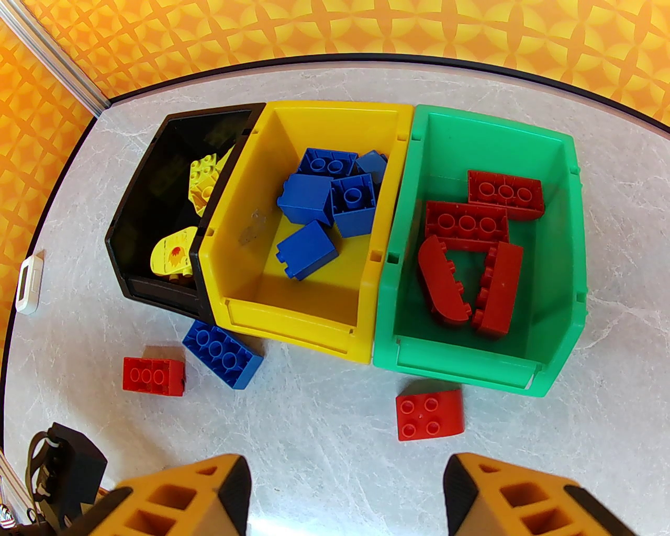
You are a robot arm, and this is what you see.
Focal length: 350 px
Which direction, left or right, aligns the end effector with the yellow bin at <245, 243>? Left.
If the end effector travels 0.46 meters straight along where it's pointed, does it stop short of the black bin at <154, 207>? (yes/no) No.
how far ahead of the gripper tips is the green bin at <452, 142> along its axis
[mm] 202 millimeters.
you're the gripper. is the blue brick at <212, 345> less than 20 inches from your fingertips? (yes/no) Yes.
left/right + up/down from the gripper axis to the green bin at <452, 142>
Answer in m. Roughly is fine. 0.08 meters right / 0.07 meters up.
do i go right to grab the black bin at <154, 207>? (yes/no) No.
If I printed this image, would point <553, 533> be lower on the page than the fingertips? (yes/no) Yes.
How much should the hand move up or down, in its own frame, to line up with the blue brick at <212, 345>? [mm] 78 millimeters down.
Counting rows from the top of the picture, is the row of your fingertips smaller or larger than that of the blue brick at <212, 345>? Larger.
